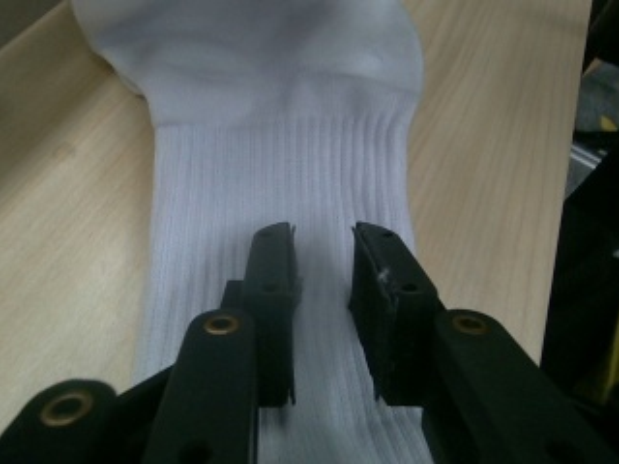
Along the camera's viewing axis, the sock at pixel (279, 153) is 0.114m out.
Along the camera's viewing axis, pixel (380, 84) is 0.143m out.
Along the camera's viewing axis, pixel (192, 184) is 0.100m out.
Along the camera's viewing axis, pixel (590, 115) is 1.283m out.
